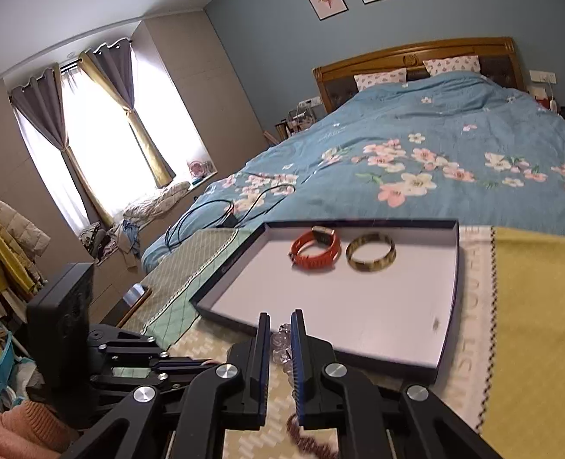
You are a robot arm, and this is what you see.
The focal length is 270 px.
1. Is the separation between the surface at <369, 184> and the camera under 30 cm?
No
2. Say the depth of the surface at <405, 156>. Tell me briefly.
Roughly 68.7 cm from the viewpoint.
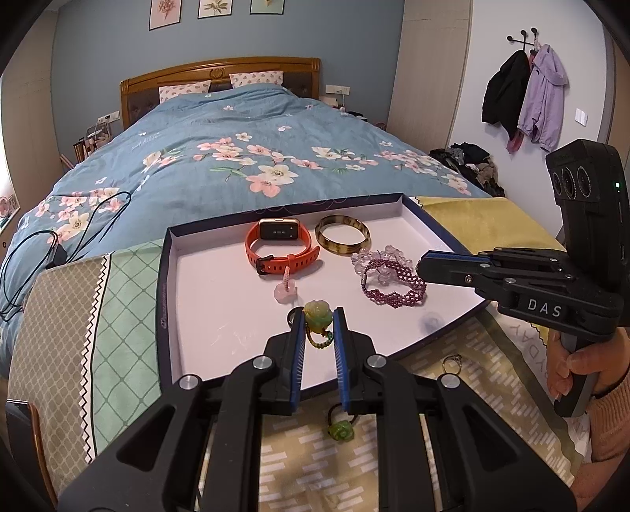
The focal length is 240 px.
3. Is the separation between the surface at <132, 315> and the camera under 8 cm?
No
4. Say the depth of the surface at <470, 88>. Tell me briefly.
Roughly 128.4 cm from the viewpoint.
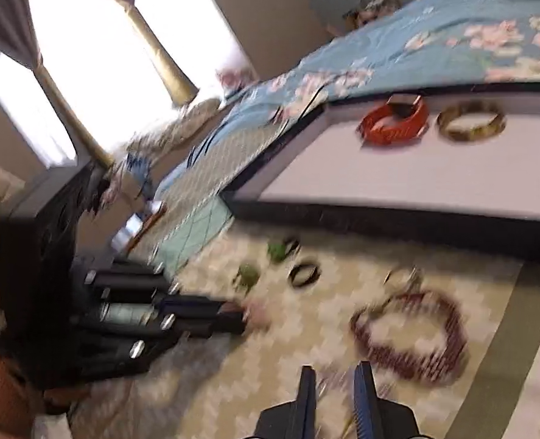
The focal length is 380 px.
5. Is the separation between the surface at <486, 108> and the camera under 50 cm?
Yes
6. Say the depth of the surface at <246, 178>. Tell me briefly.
Roughly 37.6 cm from the viewpoint.
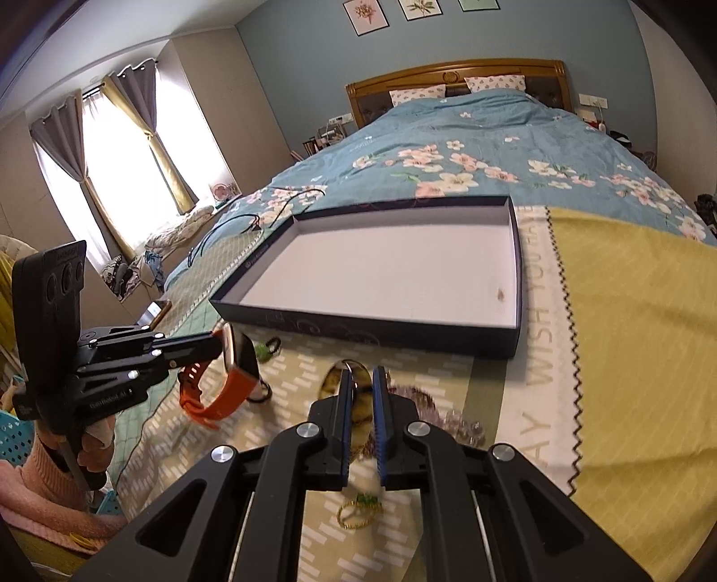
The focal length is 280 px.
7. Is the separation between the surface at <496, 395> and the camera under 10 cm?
No
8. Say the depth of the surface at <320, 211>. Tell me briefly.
Roughly 36.5 cm from the viewpoint.
